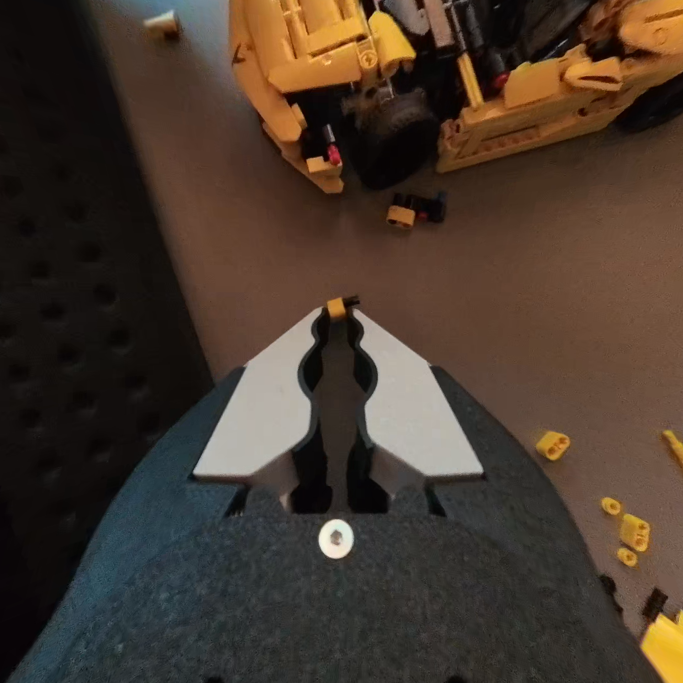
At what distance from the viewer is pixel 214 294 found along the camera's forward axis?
15.3 centimetres

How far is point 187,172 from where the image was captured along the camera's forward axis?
15.7 centimetres

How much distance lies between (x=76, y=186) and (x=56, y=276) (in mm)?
43

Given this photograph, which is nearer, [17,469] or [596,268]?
[17,469]

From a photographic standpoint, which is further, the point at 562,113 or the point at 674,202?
the point at 674,202

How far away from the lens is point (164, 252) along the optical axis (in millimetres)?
150

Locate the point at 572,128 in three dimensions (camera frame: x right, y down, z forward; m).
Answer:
(0.124, -0.114, 0.154)

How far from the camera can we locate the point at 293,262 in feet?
0.514

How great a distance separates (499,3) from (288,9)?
0.298ft

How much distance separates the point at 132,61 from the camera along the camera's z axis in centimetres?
16.0

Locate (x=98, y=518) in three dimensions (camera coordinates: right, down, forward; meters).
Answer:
(-0.105, 0.076, 0.124)

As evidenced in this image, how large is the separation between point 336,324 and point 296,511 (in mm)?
99

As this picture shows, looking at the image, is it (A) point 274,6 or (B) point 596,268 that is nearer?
(A) point 274,6

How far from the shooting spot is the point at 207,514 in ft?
0.186

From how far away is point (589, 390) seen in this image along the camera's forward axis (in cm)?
15.8

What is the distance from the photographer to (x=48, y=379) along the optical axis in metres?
0.127

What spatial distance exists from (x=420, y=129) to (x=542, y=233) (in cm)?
9.3
